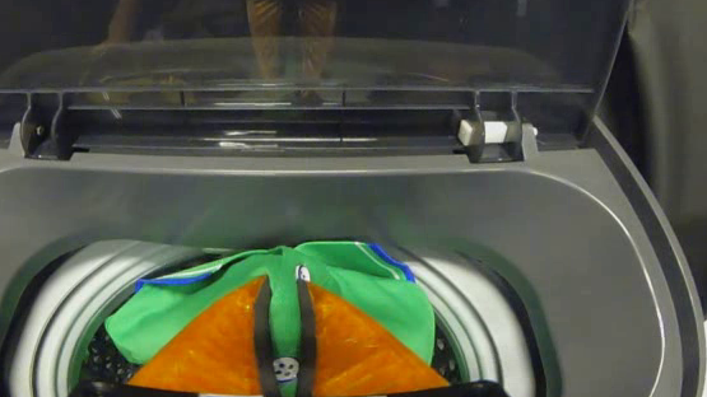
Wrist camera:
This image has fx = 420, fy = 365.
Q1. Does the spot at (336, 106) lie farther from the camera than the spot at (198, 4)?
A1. yep

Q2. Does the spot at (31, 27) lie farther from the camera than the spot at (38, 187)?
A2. nope

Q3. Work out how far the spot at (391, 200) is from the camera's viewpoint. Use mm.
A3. 207

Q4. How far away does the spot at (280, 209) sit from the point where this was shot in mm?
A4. 202

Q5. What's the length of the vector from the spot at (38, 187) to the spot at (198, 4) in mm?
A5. 138

